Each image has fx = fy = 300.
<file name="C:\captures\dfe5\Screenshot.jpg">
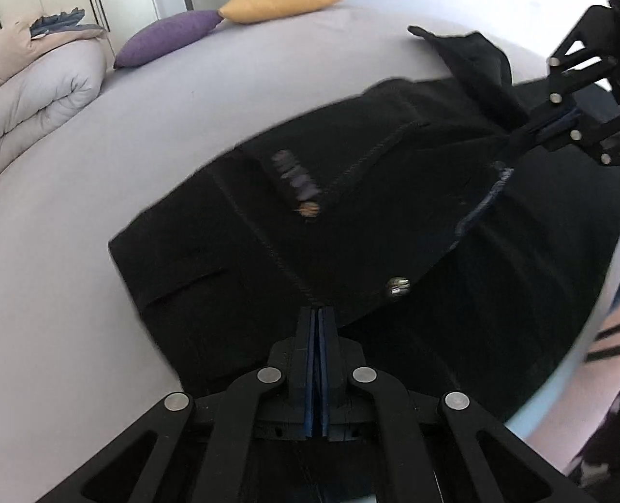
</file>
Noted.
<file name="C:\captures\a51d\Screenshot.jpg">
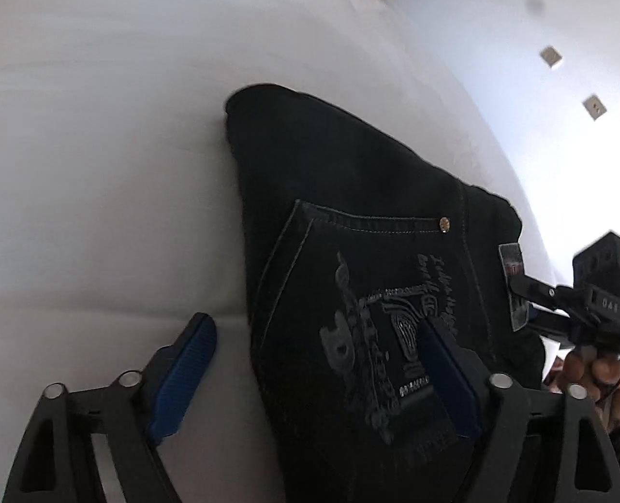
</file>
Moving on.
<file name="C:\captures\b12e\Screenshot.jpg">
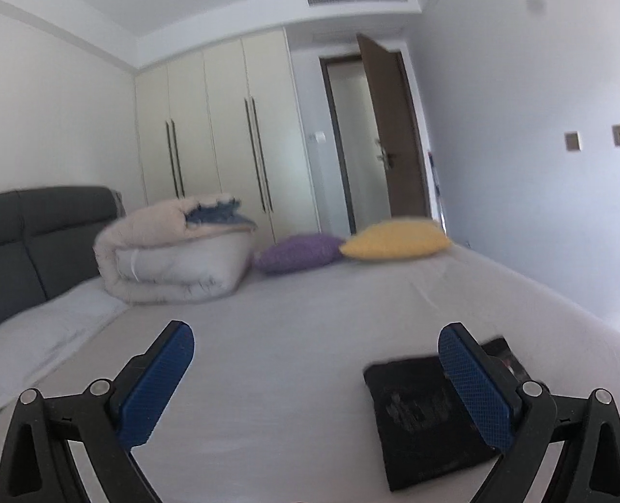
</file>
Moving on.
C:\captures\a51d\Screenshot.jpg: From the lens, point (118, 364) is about 8.7 cm away.
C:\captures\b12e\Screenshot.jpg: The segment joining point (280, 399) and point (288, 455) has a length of 16.7 cm.
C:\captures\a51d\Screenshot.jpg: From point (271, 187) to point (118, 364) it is 9.5 cm.
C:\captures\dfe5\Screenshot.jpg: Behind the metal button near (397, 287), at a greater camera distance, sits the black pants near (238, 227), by 3.4 cm.
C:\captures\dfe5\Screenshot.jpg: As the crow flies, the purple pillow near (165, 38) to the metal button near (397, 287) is 110.9 cm.
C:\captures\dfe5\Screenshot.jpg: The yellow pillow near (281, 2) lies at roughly 76.3 cm from the camera.
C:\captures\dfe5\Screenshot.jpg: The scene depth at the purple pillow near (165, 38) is 76.4 cm.
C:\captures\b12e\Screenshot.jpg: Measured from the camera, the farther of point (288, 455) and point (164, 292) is point (164, 292).
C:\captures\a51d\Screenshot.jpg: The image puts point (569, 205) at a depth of 99.4 cm.
